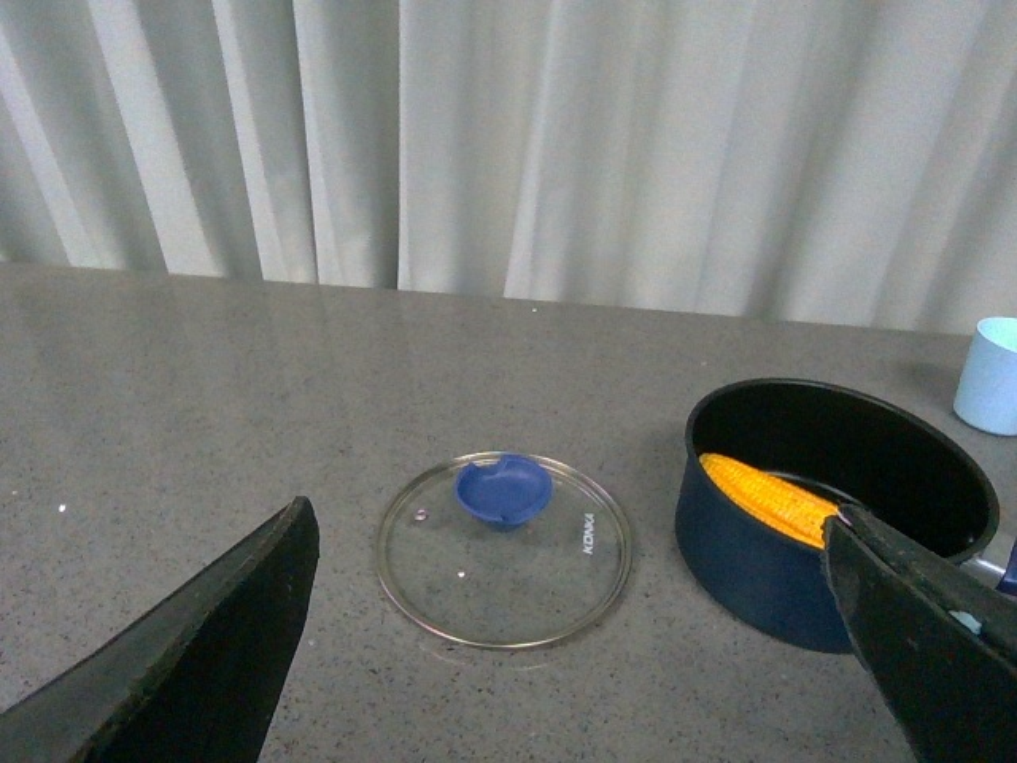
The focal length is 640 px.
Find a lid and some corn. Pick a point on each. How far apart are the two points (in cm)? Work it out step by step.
Lid: at (507, 549), depth ≈ 42.3 cm
Corn: at (769, 498), depth ≈ 36.1 cm
Difference in the image plane ≈ 15.6 cm
Depth difference = 42.3 - 36.1 = 6.2 cm
Straight-line distance = √(difference in the image plane² + depth difference²) = √(15.6² + 6.2²) = 16.8 cm
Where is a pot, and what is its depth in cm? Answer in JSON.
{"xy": [763, 558], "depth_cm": 34.2}
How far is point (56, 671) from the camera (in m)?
0.341
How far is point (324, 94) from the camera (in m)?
0.638
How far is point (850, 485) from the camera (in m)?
0.460
